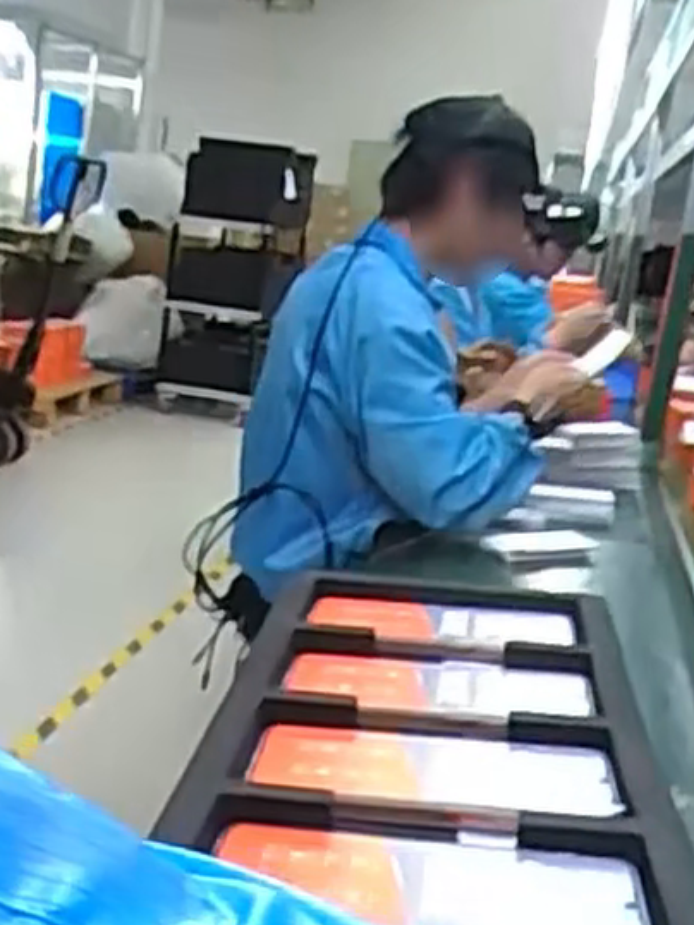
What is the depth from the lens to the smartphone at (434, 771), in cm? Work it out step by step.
Opposite edges: (253, 754), (615, 784)
Actual size across the line of sight ≈ 17.9 cm
Size in pixels = √((615 - 253)² + (784 - 754)²) = 363 px
Focal length ≈ 1210 px
Distance from the camera = focal length · actual size / size in pixels = 1210 · 17.9 / 363 = 59.7 cm
